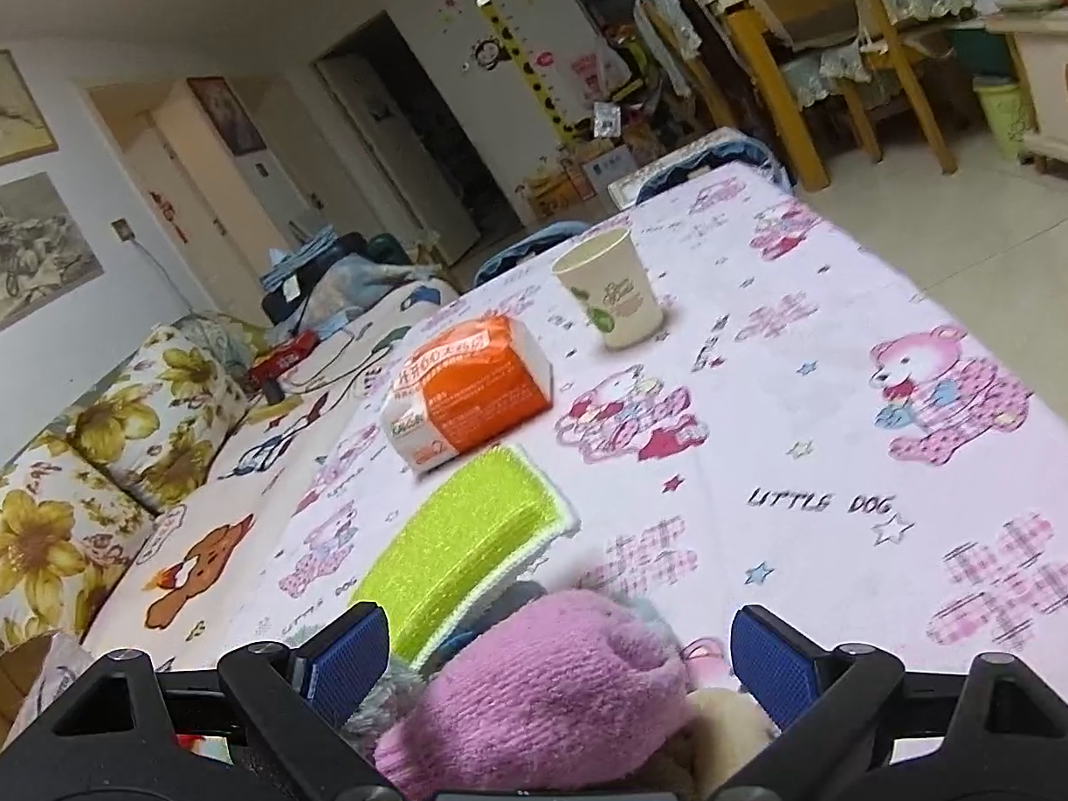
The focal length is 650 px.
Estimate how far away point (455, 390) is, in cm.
44.3
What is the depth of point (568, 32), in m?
3.360
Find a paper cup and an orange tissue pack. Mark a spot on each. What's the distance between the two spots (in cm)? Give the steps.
Paper cup: at (605, 272), depth ≈ 43.9 cm
Orange tissue pack: at (478, 378), depth ≈ 43.9 cm
Gap in the image plane ≈ 11.4 cm
Depth gap = 43.9 - 43.9 = 0.0 cm
Straight-line distance = sqrt(gap in the image plane^2 + depth gap^2) = sqrt(11.4^2 + 0.0^2) = 11.4 cm
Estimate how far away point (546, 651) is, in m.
0.115
